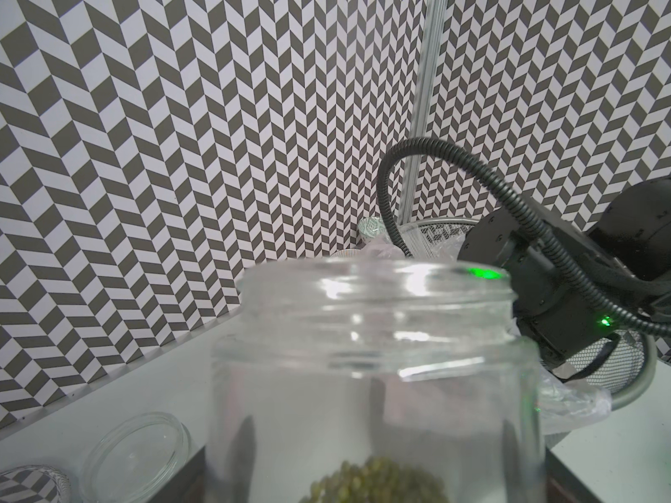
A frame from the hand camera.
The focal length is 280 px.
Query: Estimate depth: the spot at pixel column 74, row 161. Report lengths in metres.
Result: 0.345 m.
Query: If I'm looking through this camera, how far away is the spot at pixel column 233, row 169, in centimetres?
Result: I'd say 46.0 cm.
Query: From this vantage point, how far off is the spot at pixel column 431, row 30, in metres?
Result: It's about 0.622 m away.
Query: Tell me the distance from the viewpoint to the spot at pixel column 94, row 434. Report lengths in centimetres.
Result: It's roughly 37.9 cm from the lens.
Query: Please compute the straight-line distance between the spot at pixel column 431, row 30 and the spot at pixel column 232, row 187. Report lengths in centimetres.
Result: The distance is about 54.0 cm.
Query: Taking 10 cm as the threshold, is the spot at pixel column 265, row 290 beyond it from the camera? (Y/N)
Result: N.
